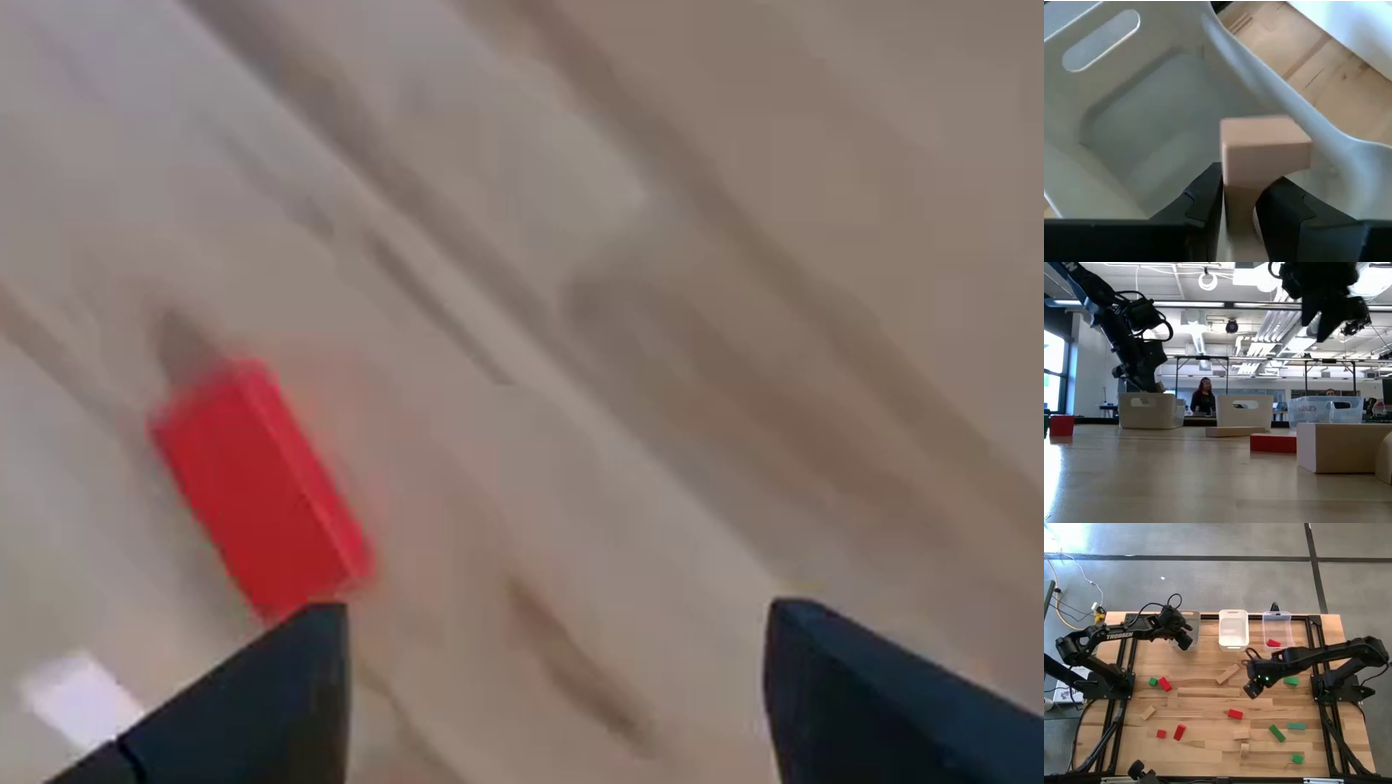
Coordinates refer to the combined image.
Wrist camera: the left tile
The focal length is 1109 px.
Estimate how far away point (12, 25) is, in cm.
28.4
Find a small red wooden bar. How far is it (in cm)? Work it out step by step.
Pixel: (260, 489)
Edge pixels: (202, 526), (320, 457)
Apparent span = √((320 − 202)² + (526 − 457)²) = 137 px
Real span ≈ 3.6 cm
Distance from the camera = focal length × real span / apparent span = 1109 × 3.6 / 137 = 29.1 cm
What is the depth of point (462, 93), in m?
0.26
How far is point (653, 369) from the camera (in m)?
0.25
